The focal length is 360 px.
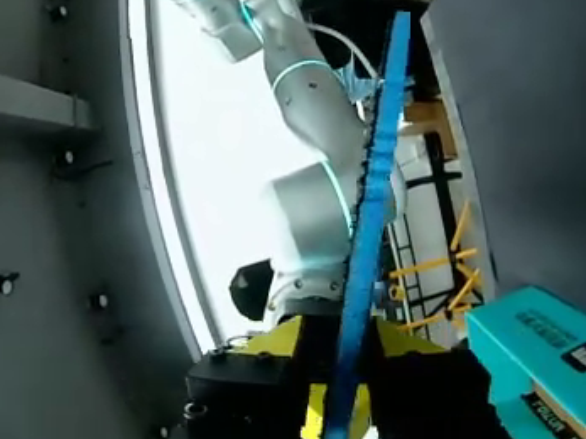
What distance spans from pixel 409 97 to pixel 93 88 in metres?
2.772

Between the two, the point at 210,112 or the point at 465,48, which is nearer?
the point at 465,48

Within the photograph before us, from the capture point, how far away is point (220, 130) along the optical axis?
10.225 feet

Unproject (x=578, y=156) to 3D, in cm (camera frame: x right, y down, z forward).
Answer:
(39.5, -7.9, 37.5)

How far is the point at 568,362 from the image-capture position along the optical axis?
34.1 centimetres

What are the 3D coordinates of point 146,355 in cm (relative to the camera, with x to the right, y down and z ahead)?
(-144.8, 133.2, 309.3)

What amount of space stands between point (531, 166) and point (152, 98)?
3.067 meters

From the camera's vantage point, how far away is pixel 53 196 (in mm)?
2536

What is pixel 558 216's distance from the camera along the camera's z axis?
46.2 cm

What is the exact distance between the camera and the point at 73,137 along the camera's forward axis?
8.895 ft

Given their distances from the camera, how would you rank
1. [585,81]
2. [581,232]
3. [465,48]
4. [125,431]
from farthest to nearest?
[125,431], [465,48], [581,232], [585,81]

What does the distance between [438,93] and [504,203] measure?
1922 millimetres

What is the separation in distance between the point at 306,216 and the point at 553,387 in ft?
1.216

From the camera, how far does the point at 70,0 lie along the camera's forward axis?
263.9 centimetres

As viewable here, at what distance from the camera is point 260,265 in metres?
2.314

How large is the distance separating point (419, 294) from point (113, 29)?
385.7 cm

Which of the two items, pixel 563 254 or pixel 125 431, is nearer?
pixel 563 254

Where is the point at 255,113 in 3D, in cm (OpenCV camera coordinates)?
(-34.4, -92.8, 307.0)

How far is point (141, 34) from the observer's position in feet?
8.990

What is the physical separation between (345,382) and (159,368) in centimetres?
361.2

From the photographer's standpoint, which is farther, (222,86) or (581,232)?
(222,86)

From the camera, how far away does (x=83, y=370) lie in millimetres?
2366

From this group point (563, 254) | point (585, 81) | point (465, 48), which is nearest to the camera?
point (585, 81)
